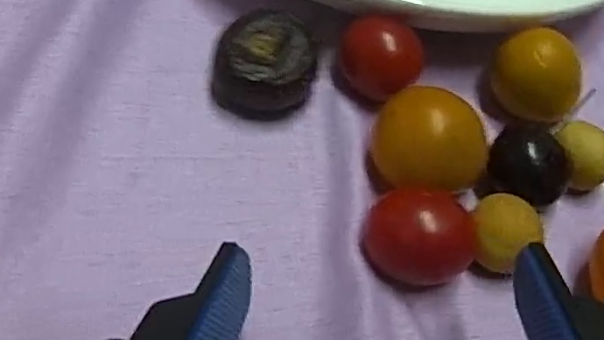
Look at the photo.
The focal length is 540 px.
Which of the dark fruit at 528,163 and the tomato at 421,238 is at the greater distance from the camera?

the dark fruit

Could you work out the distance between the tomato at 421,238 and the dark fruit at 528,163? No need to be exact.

around 5cm

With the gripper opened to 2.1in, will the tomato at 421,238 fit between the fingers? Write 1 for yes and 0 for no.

1

